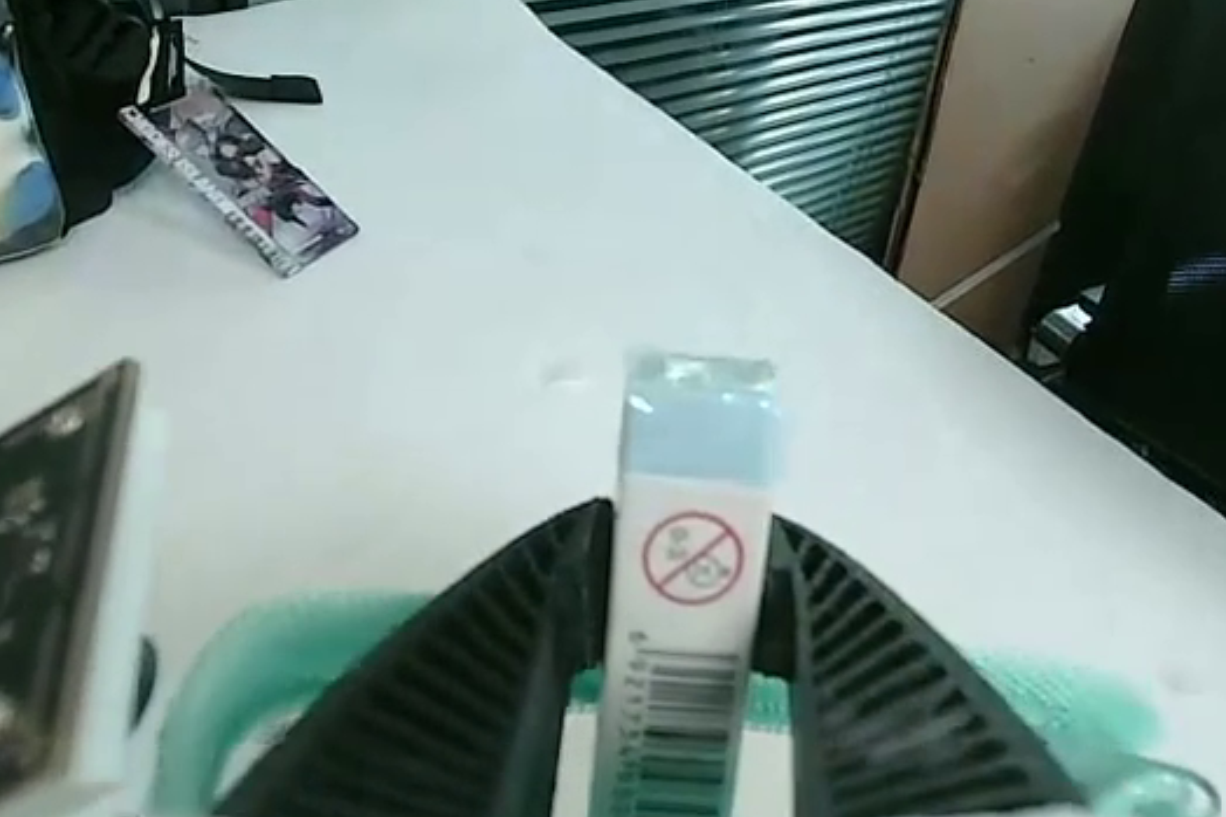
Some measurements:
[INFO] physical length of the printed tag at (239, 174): 8.9 centimetres
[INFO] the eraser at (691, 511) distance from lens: 11.9 centimetres
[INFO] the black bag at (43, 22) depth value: 38.9 centimetres
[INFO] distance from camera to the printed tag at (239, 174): 45.5 centimetres
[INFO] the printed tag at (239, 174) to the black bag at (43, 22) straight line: 9.0 centimetres
